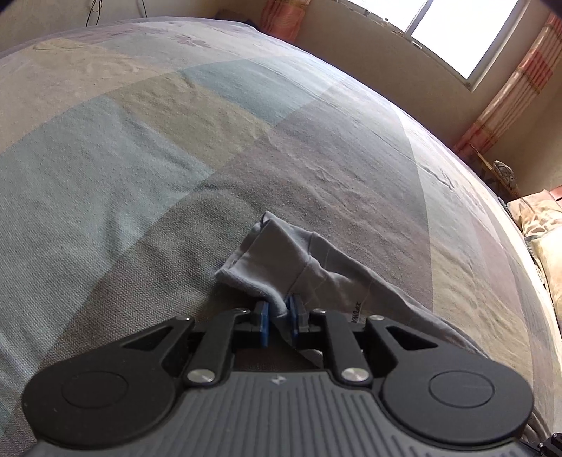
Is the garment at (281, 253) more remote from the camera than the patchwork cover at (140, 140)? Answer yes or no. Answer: No.
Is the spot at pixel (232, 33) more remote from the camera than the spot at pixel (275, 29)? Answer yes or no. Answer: No.
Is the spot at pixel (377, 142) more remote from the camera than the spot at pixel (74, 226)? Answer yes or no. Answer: Yes.
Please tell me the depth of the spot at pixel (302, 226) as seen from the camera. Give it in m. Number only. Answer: 0.211
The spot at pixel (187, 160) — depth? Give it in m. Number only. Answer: 0.203
